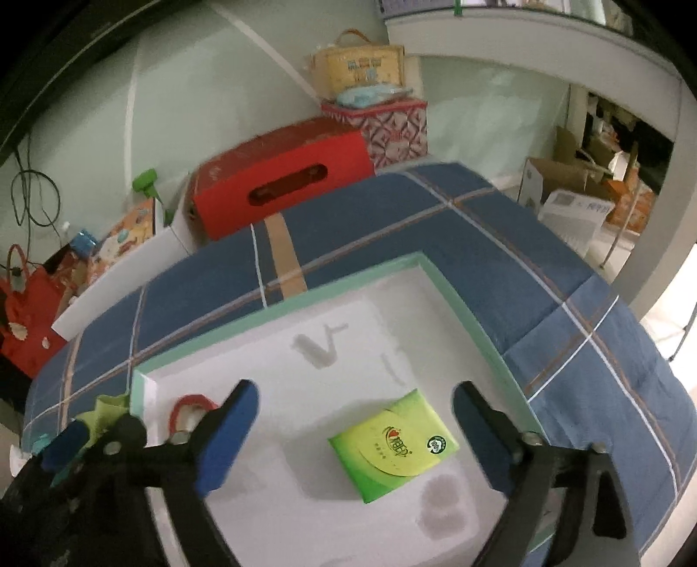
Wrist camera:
> Please tell me the depth of pixel (506, 183) as seen from the camera. (Unit: centimetres)
103.3
> Ranking pixel (492, 298) and pixel (248, 416) by distance from the camera, which comes out farther?
pixel (492, 298)
> When you look at this photo, can you tell me which of the two, pixel (426, 459) or pixel (499, 173), is positioned farther away from the camera that took it?
pixel (499, 173)
> Quick check: how far is pixel (506, 183) from pixel (381, 122) (centimetres)?
90.3
> What is the distance between the camera and pixel (356, 228) (centimetres)?
29.6
> how far between pixel (492, 298) and pixel (356, 228)
(Unit: centimetres)
16.7
> How far is pixel (426, 459) away from pixel (248, 416) (centimetres)?
10.0
> How far into the scene is pixel (381, 122), counting from the camera (centimetres)?
46.9
